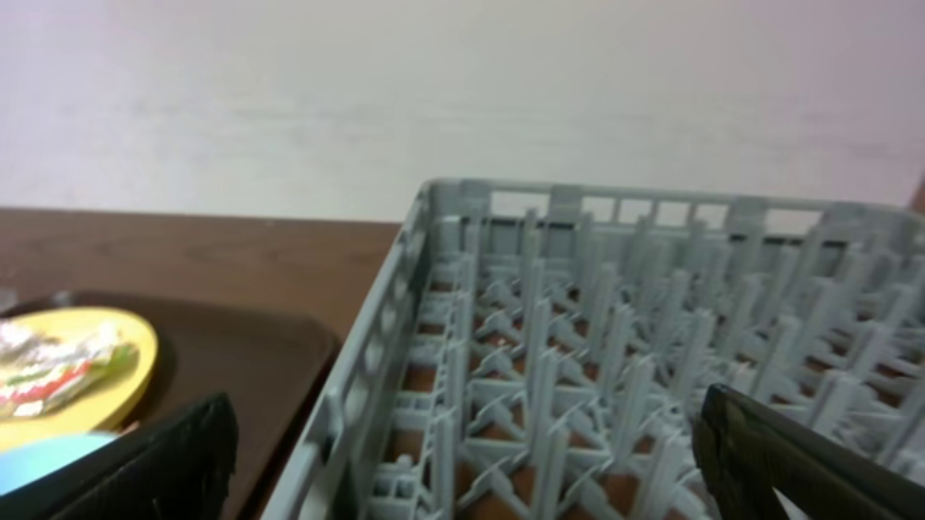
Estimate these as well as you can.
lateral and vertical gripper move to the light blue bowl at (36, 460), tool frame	22.1 centimetres left; 12.6 centimetres down
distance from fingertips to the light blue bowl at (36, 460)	27.5 centimetres
